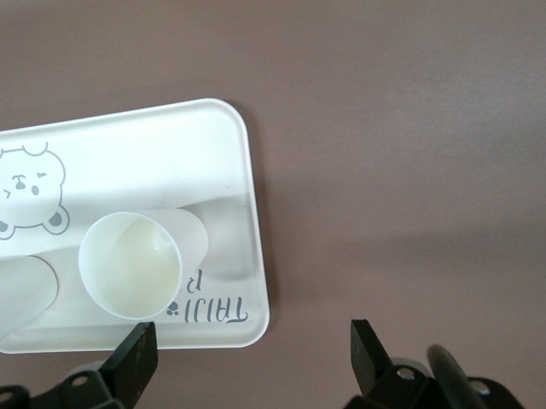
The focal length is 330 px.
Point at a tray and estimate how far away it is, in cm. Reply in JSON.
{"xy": [177, 155], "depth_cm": 29.5}
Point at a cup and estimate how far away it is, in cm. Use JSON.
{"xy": [137, 255], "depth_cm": 28.1}
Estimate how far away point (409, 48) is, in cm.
25.7
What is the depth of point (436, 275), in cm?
27.7
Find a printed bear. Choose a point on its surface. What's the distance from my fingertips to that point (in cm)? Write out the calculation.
Where the fingertips would meet: at (253, 325), depth ≈ 16.4 cm
Printed bear: at (31, 176), depth ≈ 32.0 cm
Forward = object depth - fingertip depth = 32.0 - 16.4 = 15.6 cm
Right of the fingertips ≈ -22.8 cm
Down from the fingertips ≈ -8.8 cm
Total distance = √(forward² + right² + down²) = √(15.6² + (-22.8)² + (-8.8)²) = 29.0 cm
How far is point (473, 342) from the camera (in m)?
0.28
